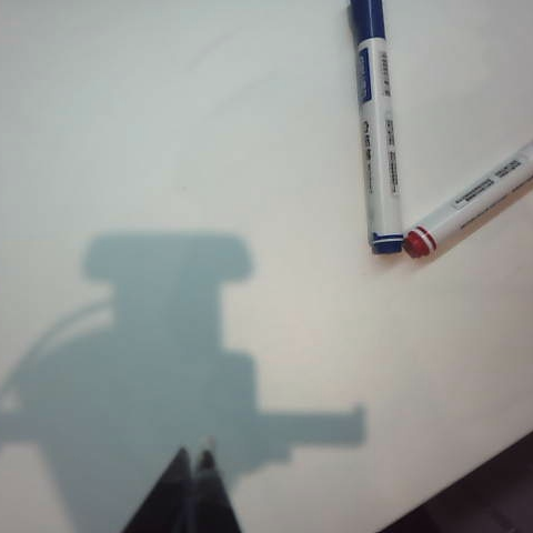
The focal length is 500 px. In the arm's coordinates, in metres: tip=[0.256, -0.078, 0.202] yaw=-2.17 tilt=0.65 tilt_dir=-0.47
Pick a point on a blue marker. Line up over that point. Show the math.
Blue marker: at (384, 185)
Where the gripper would land: (254, 384)
Offset right in the picture ≈ 0.067 m
Offset up in the picture ≈ 0.104 m
Picture right, in the arm's axes = (cos(yaw), sin(yaw)) = (cos(-2.17), sin(-2.17)) = (-0.564, -0.826)
Picture up, in the arm's axes = (-sin(yaw), cos(yaw)) = (0.826, -0.564)
Move = offset right × picture right + offset up × picture up = 0.067 × (-0.564, -0.826) + 0.104 × (0.826, -0.564) = (0.048, -0.114) m
Goal = tip + move = (0.256, -0.078) + (0.048, -0.114) = (0.304, -0.192) m
Distance to move = √(0.048² + (-0.114)²) = 0.124 m
Lined up already (within 0.02 m)? 0.124 ≥ 0.02, so no
